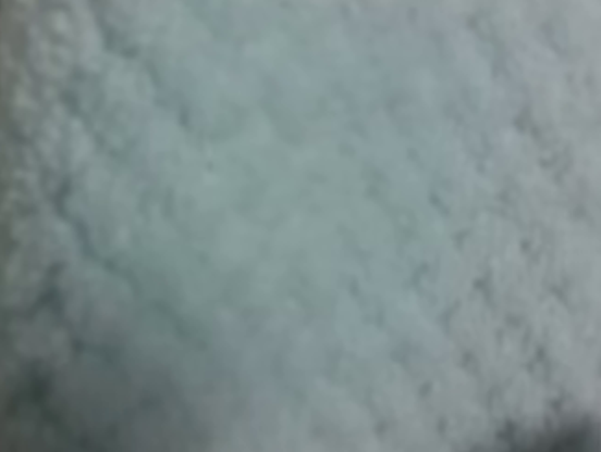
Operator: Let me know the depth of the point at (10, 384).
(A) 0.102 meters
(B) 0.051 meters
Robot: A
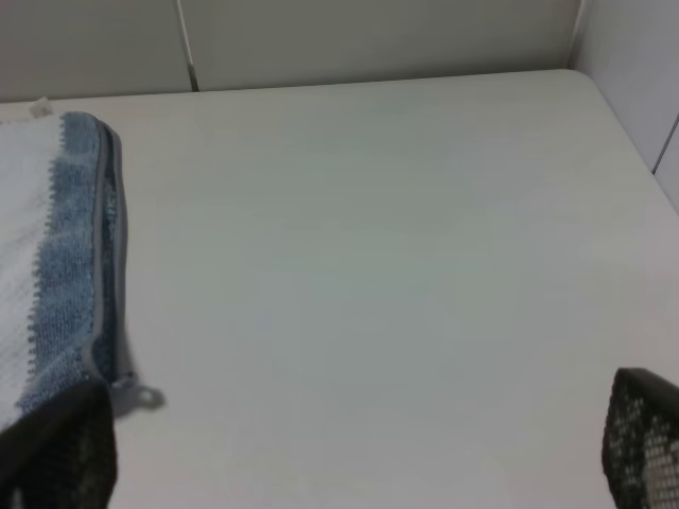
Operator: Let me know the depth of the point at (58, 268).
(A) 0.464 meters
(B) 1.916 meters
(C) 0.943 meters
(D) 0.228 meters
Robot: A
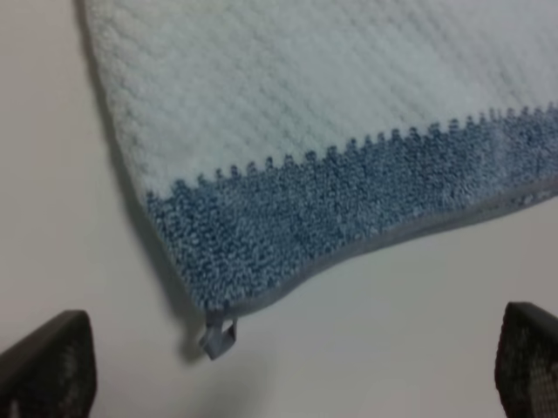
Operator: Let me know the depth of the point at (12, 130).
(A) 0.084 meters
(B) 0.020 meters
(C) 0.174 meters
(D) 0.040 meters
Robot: C
